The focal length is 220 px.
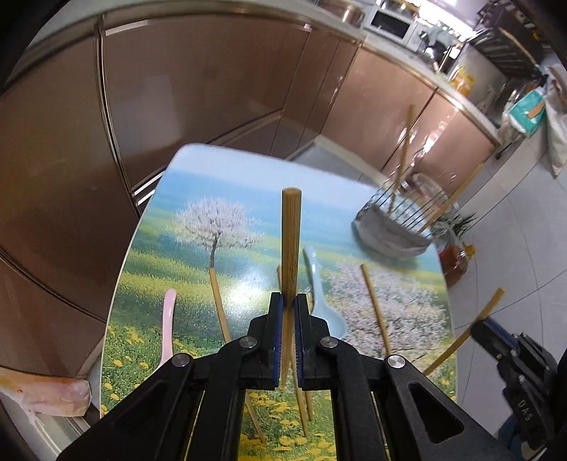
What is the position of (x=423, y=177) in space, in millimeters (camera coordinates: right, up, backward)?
(762, 361, -1024)

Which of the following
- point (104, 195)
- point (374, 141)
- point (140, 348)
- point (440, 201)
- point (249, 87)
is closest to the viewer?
point (140, 348)

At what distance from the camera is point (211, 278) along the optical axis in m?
0.267

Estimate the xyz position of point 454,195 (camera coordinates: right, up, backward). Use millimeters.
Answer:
(286, 78, -289)

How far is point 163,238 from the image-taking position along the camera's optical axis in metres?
0.274

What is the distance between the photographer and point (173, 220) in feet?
0.960

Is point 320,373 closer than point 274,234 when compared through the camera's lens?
Yes

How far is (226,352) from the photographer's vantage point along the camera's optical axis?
0.229 ft

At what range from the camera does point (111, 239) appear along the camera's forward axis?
0.340 m

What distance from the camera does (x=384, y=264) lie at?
36.3 centimetres

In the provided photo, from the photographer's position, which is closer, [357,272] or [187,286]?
[187,286]

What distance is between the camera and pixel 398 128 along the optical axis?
0.967 m

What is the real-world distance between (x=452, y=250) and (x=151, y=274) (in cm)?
108.5

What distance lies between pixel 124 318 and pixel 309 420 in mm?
264

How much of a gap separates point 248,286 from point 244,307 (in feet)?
0.094

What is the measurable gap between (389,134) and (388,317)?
3.593ft

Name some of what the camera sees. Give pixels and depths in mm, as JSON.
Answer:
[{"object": "landscape-print table", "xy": [198, 184], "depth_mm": 338}, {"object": "bamboo chopstick", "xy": [291, 231], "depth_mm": 103}, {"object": "pale blue spoon", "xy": [319, 294], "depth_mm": 287}]

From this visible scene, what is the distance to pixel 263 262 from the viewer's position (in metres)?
0.302
